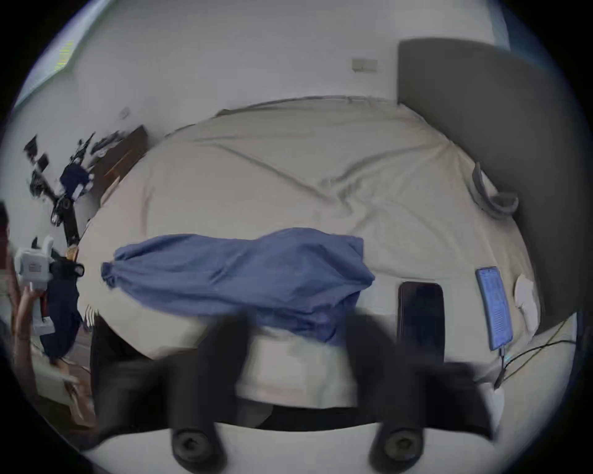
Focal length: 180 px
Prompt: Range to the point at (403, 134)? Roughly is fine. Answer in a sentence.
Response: Seen from the camera, the point at (403, 134) lies at a depth of 54 cm.

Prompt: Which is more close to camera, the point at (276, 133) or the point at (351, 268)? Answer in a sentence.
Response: Weighing the point at (276, 133) against the point at (351, 268) for camera distance, the nearer is the point at (351, 268).

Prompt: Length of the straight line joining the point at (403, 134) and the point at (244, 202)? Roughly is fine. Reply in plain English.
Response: Straight-line distance, the point at (403, 134) to the point at (244, 202): 65 cm.

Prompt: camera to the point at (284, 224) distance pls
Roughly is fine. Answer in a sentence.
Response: The camera is separated from the point at (284, 224) by 34 cm.

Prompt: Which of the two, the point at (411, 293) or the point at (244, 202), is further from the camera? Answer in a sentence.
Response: Measured from the camera, the farther of the point at (411, 293) and the point at (244, 202) is the point at (244, 202).

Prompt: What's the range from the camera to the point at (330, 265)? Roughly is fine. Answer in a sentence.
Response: Looking through the camera, the point at (330, 265) is about 24 cm away.

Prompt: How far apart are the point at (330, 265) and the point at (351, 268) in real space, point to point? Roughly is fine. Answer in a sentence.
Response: The distance separating the point at (330, 265) and the point at (351, 268) is roughly 3 cm.

